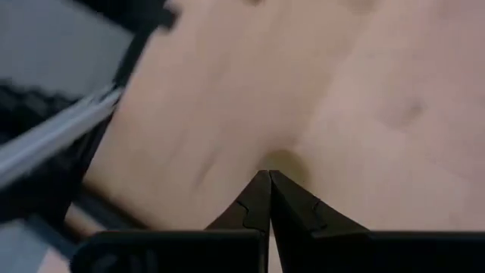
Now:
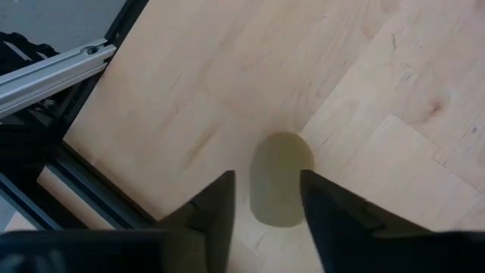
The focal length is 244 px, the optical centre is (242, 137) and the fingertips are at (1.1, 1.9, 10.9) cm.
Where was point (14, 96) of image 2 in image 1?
[31, 157]
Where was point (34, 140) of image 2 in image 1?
[58, 184]
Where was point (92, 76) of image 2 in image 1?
[102, 122]
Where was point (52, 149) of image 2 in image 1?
[74, 190]
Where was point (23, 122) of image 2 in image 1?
[48, 170]
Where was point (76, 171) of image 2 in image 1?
[95, 207]
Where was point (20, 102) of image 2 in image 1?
[39, 158]
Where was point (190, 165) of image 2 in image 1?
[198, 187]
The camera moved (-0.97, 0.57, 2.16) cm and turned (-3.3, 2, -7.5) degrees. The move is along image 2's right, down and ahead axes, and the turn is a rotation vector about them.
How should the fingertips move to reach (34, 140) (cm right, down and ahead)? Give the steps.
Same point in image 1: (58, 184)
Lens distortion: small
Corrected for the turn = (58, 184) rotated by (3.3, -2, 7.5) degrees = (42, 145)
Parallax in x = 42 - 34 = 8 px, too small to triangulate
Depth ~ 21.5 cm
Right of the camera ~ -18.7 cm
Down from the camera ~ 0.3 cm
From the fingertips = (right, down, depth) - fingertips = (-18.7, 0.3, 21.5) - (1.1, 1.9, 10.9) = (-19.8, -1.6, 10.6) cm
Would the fingertips close on that exact spot? no
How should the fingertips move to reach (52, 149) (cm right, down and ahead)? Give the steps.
Same point in image 1: (74, 190)
Lens distortion: small
Corrected for the turn = (74, 190) rotated by (3.3, -2, 7.5) degrees = (58, 153)
Parallax in x = 58 - 52 = 6 px, too small to triangulate
Depth ~ 23.4 cm
Right of the camera ~ -18.5 cm
Down from the camera ~ 1.2 cm
From the fingertips = (right, down, depth) - fingertips = (-18.5, 1.2, 23.4) - (1.1, 1.9, 10.9) = (-19.6, -0.7, 12.5) cm
Would the fingertips close on that exact spot? no
